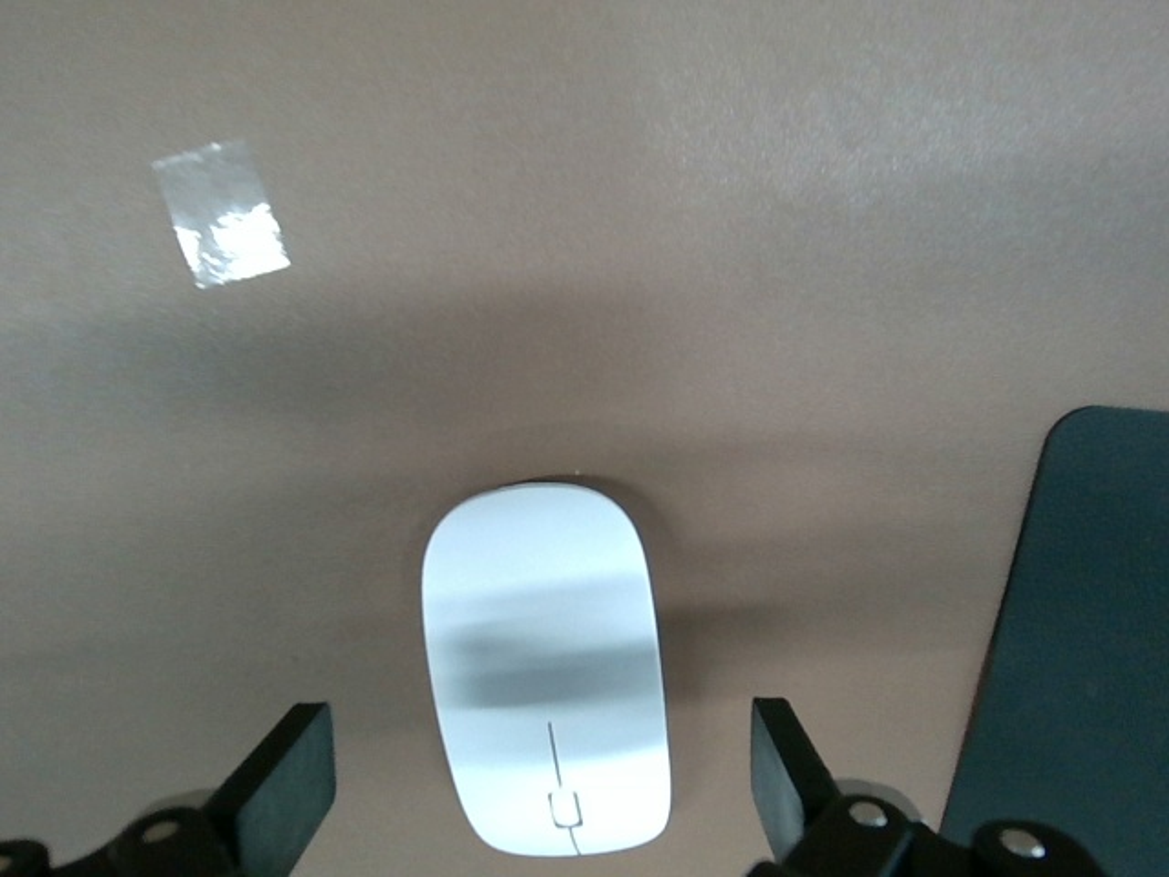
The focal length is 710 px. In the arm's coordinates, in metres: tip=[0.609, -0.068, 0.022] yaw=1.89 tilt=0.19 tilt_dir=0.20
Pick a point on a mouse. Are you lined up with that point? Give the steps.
Mouse: at (537, 594)
Spot straight below the gripper: (551, 670)
Error right in the picture ≈ -0.003 m
Error up in the picture ≈ 0.020 m
Picture right, in the arm's axes = (cos(yaw), sin(yaw)) = (cos(1.89), sin(1.89)) = (-0.314, 0.949)
Picture up, in the arm's axes = (-sin(yaw), cos(yaw)) = (-0.949, -0.314)
Move = error right × picture right + error up × picture up = -0.003 × (-0.314, 0.949) + 0.020 × (-0.949, -0.314) = (-0.018, -0.009) m
New position = tip + move = (0.609, -0.068) + (-0.018, -0.009) = (0.591, -0.077) m
Length of the move = √((-0.018)² + (-0.009)²) = 0.02012 m
Lined up (within 0.02 m)? 0.02012 ≥ 0.02, so no
